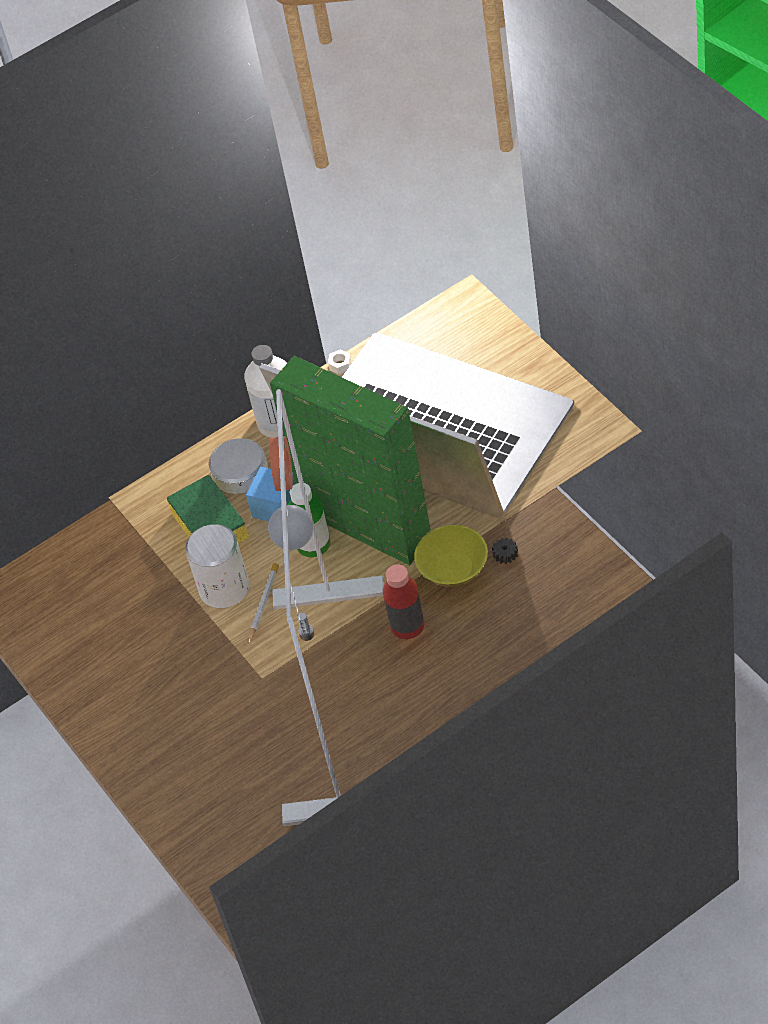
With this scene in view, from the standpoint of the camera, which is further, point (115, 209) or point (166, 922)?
point (166, 922)

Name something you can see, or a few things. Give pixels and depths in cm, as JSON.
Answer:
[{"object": "laptop", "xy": [466, 408], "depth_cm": 356.1}]

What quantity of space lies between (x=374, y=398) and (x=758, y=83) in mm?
1333

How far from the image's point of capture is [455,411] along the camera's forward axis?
11.679ft

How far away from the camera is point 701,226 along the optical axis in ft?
10.780

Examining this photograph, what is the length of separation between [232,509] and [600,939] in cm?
85.9

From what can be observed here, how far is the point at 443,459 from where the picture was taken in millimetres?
3348

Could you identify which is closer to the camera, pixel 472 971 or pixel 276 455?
pixel 276 455

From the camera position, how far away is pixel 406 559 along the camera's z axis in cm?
340.2

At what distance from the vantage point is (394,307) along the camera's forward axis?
461.9 cm

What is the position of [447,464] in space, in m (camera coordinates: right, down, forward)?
(0.090, -0.067, 3.357)

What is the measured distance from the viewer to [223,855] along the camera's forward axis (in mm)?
3158

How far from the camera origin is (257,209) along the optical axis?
12.323 feet

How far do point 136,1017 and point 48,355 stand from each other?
1.052 meters

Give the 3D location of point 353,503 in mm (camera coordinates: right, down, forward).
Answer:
(-43, -12, 3374)

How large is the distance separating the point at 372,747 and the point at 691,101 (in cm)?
96.1

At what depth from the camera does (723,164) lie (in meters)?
3.138

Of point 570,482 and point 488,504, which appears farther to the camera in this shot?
point 570,482
